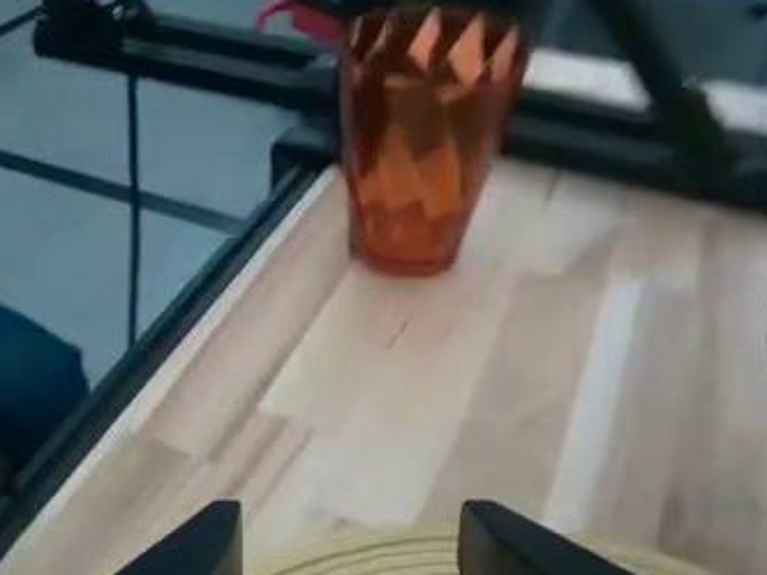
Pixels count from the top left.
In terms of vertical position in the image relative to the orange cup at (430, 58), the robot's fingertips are further down.
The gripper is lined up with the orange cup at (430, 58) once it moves 2 inches right and 3 inches up.
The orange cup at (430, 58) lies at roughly 14 inches from the camera.
